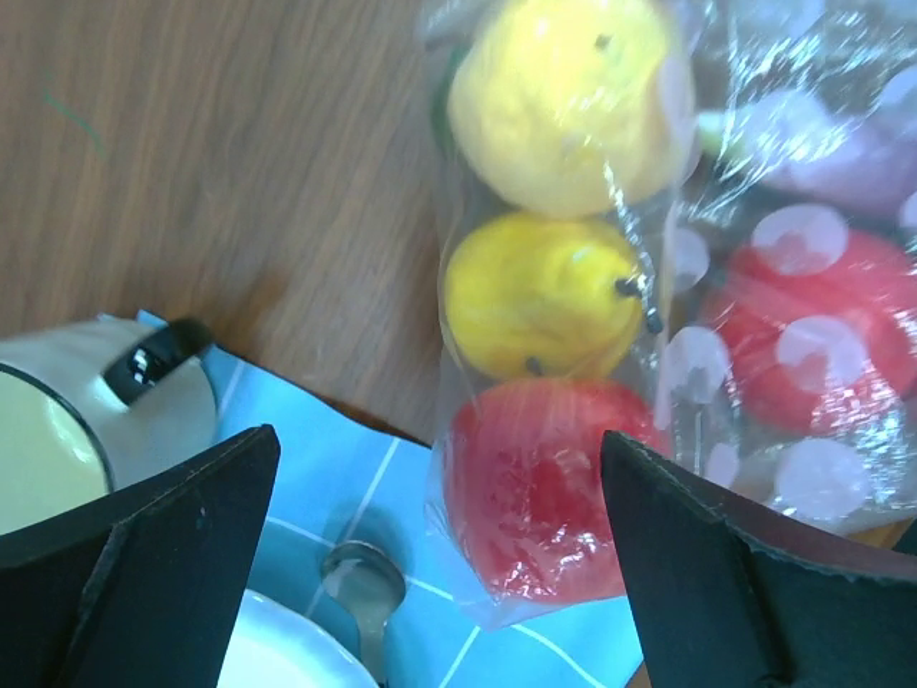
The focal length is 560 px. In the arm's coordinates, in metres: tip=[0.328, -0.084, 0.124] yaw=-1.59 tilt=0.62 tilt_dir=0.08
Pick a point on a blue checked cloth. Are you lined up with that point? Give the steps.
Blue checked cloth: at (403, 572)
Going straight down, the gripper lands at: (463, 347)
Offset right in the image ≈ -0.031 m
Offset up in the image ≈ -0.119 m
Image right, in the arm's axes = (cos(yaw), sin(yaw)) = (cos(-1.59), sin(-1.59)) = (-0.019, -1.000)
Image up, in the arm's axes = (-sin(yaw), cos(yaw)) = (1.000, -0.019)
Move = offset right · image right + offset up · image up = -0.031 · (-0.019, -1.000) + (-0.119) · (1.000, -0.019) = (-0.118, 0.033) m
New position = tip + move = (0.328, -0.084) + (-0.118, 0.033) = (0.210, -0.051) m
Distance to move = √((-0.118)² + 0.033²) = 0.123 m
Lined up (within 0.02 m)? 0.123 ≥ 0.02, so no
